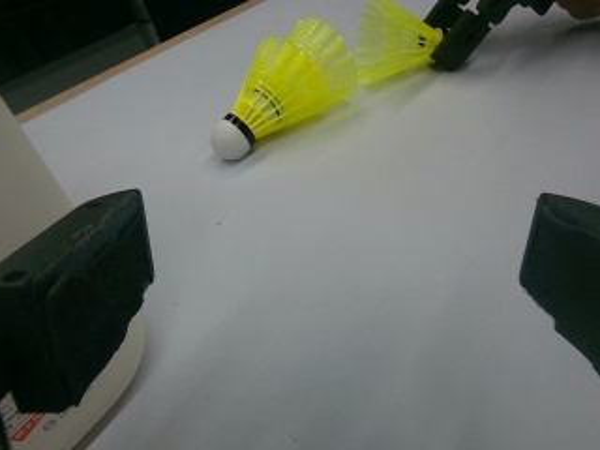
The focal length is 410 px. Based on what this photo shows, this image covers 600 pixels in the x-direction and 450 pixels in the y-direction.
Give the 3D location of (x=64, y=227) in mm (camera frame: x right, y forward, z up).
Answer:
(-45, 78, -1)

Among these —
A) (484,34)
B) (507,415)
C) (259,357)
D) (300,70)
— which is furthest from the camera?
(484,34)

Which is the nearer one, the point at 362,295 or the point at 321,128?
the point at 362,295

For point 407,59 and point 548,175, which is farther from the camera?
point 407,59

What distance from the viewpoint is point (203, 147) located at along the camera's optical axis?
11.77 inches

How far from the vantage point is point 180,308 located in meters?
0.19

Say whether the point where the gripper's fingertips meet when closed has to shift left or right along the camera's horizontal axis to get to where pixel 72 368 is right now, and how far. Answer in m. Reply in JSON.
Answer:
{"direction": "left", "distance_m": 0.050}

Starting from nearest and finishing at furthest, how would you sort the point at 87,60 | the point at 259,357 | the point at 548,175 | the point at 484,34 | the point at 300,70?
the point at 259,357
the point at 548,175
the point at 300,70
the point at 484,34
the point at 87,60

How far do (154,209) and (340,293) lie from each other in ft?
0.44

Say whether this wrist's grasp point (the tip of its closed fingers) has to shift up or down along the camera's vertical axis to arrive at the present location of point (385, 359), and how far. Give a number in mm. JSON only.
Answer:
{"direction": "down", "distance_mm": 49}

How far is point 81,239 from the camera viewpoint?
0.238 feet

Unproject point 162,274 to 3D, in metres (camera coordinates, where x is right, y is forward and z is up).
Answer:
(-0.070, 0.207, -0.025)

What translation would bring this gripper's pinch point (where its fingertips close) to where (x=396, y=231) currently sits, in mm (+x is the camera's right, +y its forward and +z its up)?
(36, 90, -1)

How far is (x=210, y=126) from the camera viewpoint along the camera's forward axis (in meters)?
0.32

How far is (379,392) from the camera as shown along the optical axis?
0.471 ft

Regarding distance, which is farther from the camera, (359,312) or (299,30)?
(299,30)

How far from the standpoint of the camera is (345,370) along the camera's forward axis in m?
0.15

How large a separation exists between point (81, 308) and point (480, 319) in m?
0.14

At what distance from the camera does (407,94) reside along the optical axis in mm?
308

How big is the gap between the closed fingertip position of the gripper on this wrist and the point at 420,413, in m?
0.07

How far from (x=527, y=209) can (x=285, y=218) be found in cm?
12.3

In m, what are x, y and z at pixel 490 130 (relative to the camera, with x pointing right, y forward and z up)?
(0.120, 0.254, 0.060)

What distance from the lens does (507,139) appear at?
0.24m

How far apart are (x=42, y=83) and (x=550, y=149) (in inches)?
70.69

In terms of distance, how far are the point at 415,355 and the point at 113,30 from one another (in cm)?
197.1

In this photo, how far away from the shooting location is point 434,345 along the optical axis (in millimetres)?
153

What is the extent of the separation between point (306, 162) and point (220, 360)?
141 millimetres
